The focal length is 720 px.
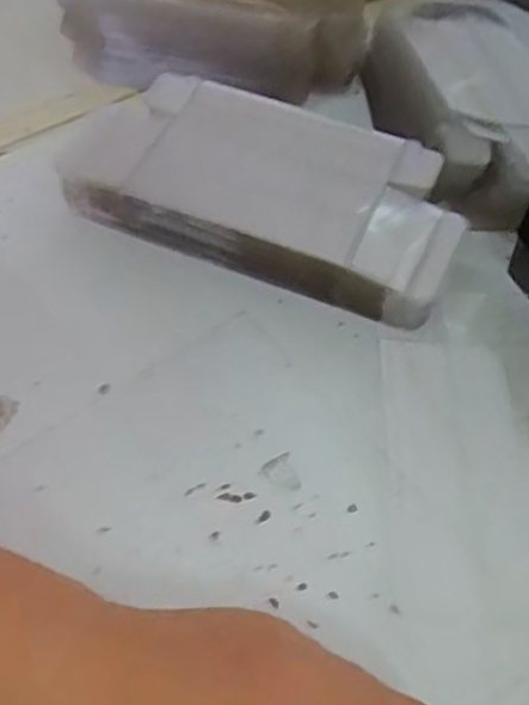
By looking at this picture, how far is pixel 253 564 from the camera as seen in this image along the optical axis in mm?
276

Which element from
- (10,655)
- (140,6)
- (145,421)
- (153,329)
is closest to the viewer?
(10,655)

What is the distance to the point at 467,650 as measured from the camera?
0.852ft

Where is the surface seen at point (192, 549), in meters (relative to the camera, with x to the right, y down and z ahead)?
(-0.028, 0.077, 0.279)

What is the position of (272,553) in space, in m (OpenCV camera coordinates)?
(0.003, 0.079, 0.279)

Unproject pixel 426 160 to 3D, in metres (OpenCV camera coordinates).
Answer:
(0.081, -0.096, 0.363)

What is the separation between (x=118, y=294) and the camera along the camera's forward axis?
36.5 centimetres

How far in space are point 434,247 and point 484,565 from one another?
0.149 meters

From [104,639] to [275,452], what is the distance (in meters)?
0.121

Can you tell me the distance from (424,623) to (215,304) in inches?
7.05

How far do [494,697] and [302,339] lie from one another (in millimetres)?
173

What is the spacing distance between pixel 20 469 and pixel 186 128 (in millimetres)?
192

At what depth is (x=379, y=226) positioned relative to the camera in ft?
1.140

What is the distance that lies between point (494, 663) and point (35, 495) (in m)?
0.189

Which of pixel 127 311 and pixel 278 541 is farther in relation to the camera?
pixel 127 311

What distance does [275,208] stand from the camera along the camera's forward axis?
1.148 feet

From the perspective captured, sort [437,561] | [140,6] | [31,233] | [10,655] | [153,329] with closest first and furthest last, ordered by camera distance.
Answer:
[10,655] < [437,561] < [153,329] < [31,233] < [140,6]

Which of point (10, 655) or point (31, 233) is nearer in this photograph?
point (10, 655)

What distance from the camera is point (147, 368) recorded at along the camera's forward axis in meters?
0.337

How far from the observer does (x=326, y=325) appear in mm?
356

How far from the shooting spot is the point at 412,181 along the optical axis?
35.9 cm

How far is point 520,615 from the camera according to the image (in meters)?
0.270

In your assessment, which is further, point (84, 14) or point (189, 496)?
point (84, 14)
